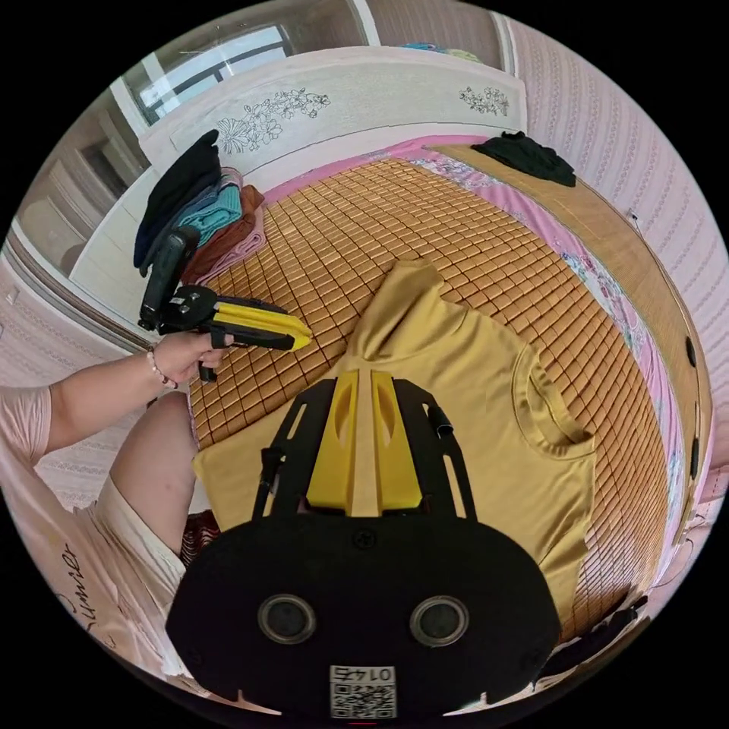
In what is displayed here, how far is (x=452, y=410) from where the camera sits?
0.845ft

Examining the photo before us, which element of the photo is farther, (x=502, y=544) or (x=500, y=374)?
(x=500, y=374)

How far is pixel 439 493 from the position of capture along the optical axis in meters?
0.059

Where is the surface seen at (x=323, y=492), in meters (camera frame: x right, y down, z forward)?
(-0.014, 0.037, 0.060)

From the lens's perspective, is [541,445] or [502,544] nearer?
[502,544]

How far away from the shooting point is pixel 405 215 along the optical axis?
1.248ft

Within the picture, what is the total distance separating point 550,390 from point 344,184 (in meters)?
0.689

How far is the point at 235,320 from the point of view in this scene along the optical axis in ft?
0.620

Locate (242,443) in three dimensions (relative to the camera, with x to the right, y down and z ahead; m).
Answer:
(-0.189, 0.108, 0.283)

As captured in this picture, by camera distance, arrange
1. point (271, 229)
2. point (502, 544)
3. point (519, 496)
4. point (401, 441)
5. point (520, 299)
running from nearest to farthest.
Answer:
point (502, 544) → point (401, 441) → point (519, 496) → point (520, 299) → point (271, 229)

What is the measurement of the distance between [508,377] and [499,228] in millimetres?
337

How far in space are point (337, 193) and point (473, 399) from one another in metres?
0.597

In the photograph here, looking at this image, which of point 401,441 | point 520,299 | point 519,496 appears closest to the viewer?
point 401,441

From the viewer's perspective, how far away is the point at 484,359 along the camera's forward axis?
26.9cm

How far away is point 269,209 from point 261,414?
1.959 ft

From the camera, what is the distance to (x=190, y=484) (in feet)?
0.876

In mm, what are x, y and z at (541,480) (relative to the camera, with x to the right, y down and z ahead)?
(238, 146, 207)

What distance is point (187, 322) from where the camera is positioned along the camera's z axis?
167 millimetres

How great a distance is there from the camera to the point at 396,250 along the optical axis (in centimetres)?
34.9

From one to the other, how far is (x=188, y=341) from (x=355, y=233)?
36.3 centimetres

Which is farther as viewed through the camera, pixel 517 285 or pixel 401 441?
pixel 517 285

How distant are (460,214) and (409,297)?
0.276 meters

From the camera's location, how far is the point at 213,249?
362 millimetres
